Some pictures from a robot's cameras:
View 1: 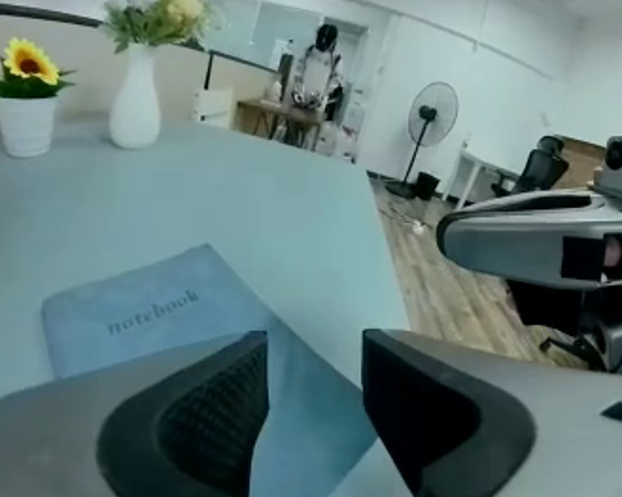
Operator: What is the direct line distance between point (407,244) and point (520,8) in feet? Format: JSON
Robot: {"estimate_ft": 11.4}
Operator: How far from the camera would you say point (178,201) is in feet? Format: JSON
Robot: {"estimate_ft": 1.2}
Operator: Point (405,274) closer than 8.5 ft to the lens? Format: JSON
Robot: {"estimate": true}
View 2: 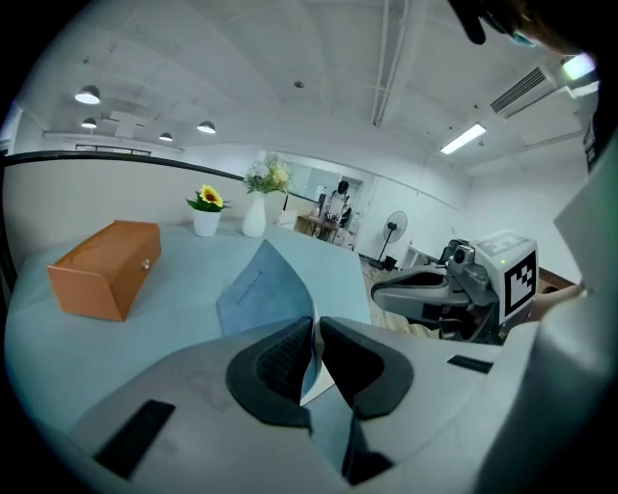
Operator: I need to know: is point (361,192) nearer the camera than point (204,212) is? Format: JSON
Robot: {"estimate": false}
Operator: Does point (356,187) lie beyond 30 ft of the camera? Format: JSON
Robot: {"estimate": false}
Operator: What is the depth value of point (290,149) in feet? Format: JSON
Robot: {"estimate_ft": 11.0}
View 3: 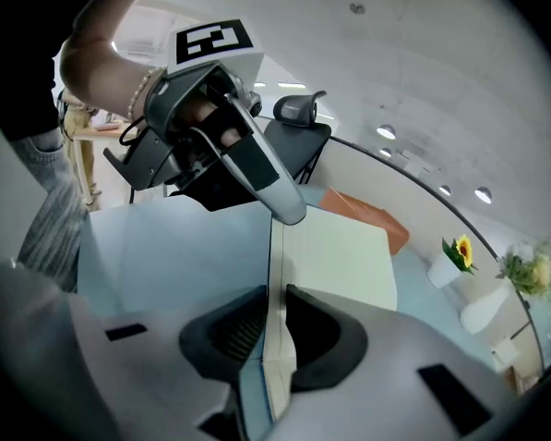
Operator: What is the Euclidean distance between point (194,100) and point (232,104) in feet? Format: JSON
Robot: {"estimate_ft": 0.1}
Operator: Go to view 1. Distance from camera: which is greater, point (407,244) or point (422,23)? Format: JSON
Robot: {"estimate": "point (422,23)"}
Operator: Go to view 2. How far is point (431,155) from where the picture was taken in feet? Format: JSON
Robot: {"estimate_ft": 8.9}
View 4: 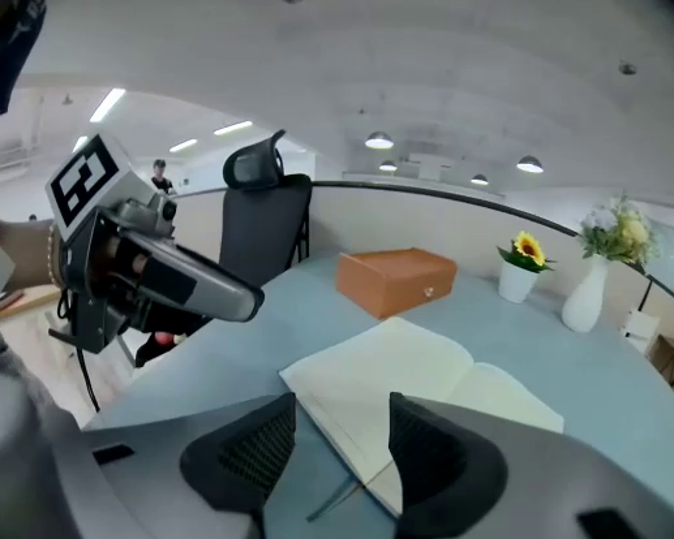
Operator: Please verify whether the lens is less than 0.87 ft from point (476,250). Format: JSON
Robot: {"estimate": false}
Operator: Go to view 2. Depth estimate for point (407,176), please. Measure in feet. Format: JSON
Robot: {"estimate_ft": 9.7}
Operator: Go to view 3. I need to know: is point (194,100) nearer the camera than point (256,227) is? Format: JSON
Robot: {"estimate": true}
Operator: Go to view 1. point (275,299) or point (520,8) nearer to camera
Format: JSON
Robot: {"estimate": "point (275,299)"}
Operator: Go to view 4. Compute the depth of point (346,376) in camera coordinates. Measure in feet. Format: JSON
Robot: {"estimate_ft": 0.6}
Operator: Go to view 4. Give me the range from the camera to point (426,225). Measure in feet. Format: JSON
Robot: {"estimate_ft": 2.1}
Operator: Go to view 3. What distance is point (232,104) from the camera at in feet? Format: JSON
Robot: {"estimate_ft": 0.2}
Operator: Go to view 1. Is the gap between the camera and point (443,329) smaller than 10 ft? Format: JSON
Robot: {"estimate": true}
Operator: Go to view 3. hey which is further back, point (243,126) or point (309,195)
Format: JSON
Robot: {"estimate": "point (309,195)"}
